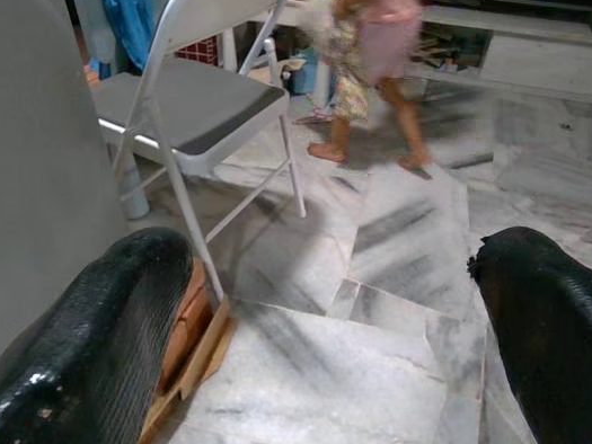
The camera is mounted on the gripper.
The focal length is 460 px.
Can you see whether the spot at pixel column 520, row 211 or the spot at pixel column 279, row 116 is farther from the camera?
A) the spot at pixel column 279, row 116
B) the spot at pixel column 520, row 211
B) the spot at pixel column 520, row 211
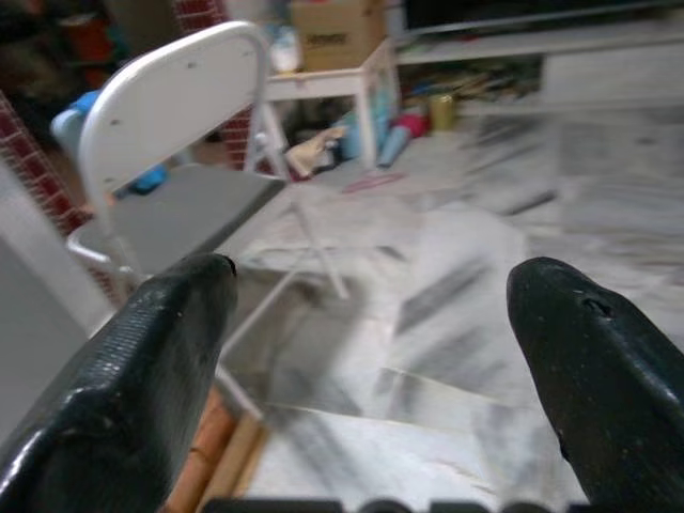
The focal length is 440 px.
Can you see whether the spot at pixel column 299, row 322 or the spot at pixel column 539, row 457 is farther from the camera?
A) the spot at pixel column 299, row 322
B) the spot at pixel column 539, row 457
A) the spot at pixel column 299, row 322
